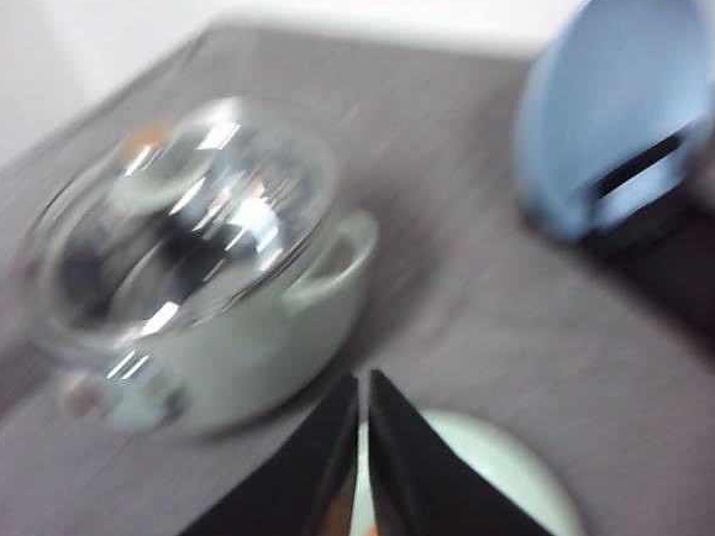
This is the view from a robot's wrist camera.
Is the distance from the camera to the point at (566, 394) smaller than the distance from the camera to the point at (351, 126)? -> yes
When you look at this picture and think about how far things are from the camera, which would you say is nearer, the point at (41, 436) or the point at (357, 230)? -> The point at (357, 230) sits closer.
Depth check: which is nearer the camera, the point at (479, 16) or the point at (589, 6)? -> Looks like the point at (589, 6).
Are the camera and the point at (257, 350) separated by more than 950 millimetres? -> no
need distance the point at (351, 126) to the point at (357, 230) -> Estimated: 342 millimetres.
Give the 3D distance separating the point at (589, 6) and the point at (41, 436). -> Just about 542 millimetres.
